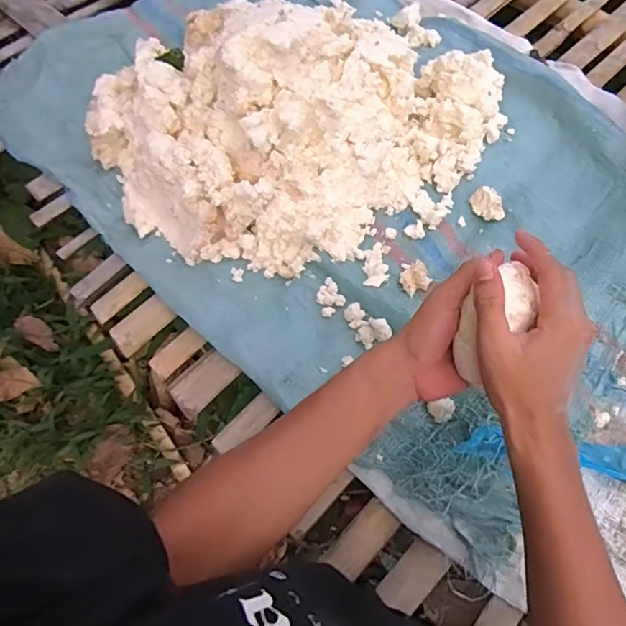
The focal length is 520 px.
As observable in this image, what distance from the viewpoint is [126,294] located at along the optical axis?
2.409 ft

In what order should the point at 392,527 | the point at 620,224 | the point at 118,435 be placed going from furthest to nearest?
the point at 118,435 > the point at 620,224 > the point at 392,527

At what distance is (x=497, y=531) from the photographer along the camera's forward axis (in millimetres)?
512

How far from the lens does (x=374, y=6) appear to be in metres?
0.900

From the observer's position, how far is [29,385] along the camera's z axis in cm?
158.7

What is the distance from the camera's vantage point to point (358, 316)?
2.151 feet

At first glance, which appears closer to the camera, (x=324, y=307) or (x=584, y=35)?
(x=324, y=307)

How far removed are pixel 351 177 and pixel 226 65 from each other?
0.210 m

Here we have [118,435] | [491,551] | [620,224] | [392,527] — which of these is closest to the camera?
[491,551]

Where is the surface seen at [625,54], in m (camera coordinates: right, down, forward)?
(0.554, -0.457, 0.811)

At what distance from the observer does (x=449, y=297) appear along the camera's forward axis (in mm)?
408

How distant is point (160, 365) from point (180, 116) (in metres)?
0.341

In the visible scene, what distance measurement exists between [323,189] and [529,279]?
0.379 meters

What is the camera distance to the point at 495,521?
0.515 m

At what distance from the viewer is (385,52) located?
2.242ft

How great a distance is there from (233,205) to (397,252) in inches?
8.82

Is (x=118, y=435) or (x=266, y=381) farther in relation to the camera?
(x=118, y=435)

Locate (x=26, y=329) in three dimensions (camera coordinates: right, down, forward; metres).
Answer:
(-0.811, 0.038, 1.651)

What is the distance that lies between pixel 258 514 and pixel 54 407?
1332mm

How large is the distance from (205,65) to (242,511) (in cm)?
56.8

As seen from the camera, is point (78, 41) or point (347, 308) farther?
point (78, 41)

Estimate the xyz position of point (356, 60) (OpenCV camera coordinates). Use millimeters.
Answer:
(62, -344, 676)

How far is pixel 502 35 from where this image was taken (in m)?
0.846
